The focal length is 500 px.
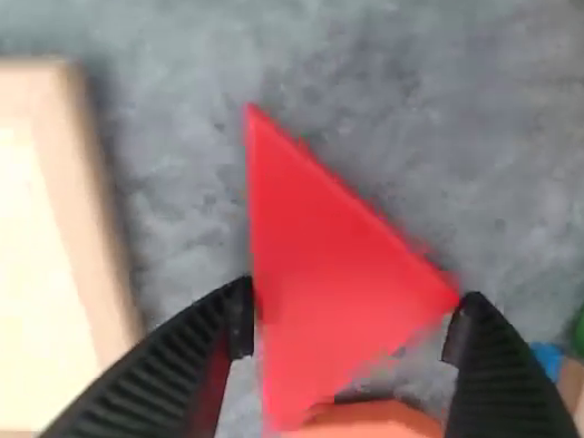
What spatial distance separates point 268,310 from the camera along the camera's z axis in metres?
0.122

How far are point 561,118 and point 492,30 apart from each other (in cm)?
2.6

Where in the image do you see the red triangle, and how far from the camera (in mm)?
[314, 252], 113 mm

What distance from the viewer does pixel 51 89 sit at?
97 millimetres

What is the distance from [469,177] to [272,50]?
0.053 m

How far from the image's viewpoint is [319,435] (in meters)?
0.147

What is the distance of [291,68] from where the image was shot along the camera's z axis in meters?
0.104

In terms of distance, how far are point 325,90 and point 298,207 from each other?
0.026m

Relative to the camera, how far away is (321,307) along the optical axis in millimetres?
120

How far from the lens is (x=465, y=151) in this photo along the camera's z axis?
0.114m

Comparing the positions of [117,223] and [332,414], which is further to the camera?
[332,414]

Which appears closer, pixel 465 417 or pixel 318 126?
pixel 465 417

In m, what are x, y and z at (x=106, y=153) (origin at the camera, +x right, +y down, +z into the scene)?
(-0.042, -0.015, 0.113)

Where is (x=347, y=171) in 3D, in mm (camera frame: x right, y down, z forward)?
(13, -11, 116)

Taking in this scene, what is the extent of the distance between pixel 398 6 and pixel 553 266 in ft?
0.251

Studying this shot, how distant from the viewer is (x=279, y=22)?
0.100m

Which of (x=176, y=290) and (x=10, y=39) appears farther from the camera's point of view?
(x=176, y=290)

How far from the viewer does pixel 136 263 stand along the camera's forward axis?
0.128 metres
